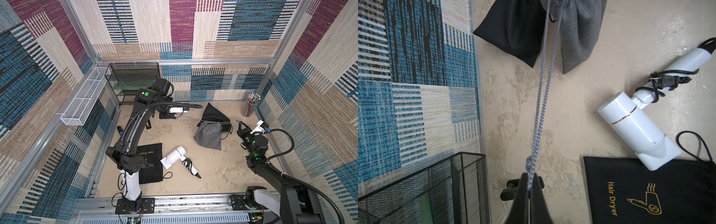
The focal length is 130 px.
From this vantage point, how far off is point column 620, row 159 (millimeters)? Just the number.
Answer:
319
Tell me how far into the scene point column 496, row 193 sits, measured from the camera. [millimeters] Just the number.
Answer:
529
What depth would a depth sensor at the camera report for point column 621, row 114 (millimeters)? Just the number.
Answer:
263
